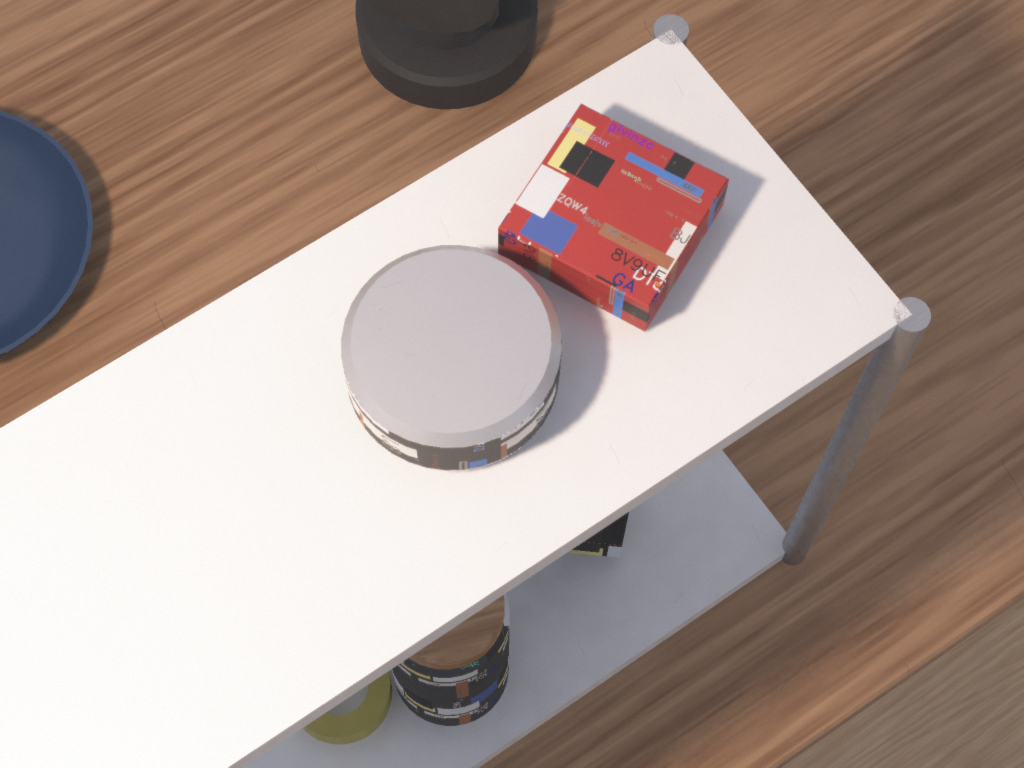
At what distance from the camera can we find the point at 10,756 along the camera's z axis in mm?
670

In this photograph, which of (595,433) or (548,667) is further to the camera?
(548,667)

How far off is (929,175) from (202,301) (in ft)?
1.499

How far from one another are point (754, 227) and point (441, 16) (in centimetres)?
37.6

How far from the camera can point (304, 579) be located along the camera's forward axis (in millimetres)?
697

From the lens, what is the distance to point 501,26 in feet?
3.728

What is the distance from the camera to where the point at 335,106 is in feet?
3.786

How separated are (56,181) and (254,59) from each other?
0.504ft

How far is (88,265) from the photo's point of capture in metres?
1.110

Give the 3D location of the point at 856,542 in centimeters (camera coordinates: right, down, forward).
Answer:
(19.8, 9.1, 104.6)

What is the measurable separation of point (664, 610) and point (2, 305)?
43.6 centimetres

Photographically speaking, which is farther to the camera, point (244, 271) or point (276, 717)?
point (244, 271)

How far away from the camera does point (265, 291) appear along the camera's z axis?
743 mm

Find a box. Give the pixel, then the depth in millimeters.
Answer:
(612, 216), 730 millimeters

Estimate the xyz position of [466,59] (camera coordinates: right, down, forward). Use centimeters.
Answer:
(-2.8, -20.1, 112.7)

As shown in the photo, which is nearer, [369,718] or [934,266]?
[369,718]

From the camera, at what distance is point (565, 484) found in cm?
71.2

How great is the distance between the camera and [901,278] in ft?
3.643
